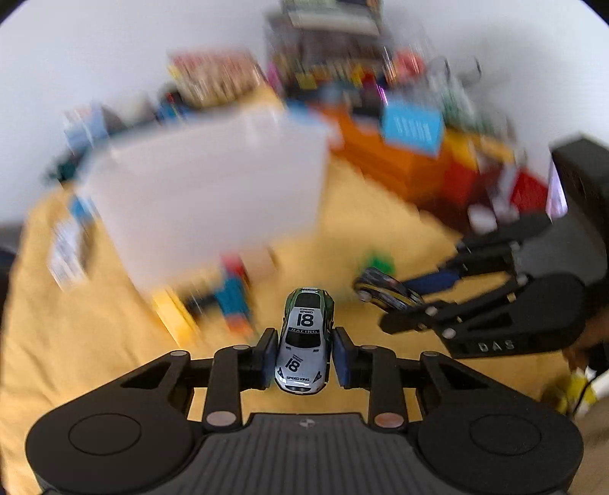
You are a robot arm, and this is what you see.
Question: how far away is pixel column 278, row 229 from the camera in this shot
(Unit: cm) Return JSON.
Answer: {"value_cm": 33.0}

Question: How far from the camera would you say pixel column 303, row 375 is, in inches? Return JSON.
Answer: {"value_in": 5.1}

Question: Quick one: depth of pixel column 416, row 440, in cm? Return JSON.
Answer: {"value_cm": 5.0}

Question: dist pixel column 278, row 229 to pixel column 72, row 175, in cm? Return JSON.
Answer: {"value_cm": 54.3}

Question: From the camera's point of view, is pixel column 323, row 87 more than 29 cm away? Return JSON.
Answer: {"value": true}

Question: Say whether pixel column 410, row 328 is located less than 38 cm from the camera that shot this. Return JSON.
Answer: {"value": true}

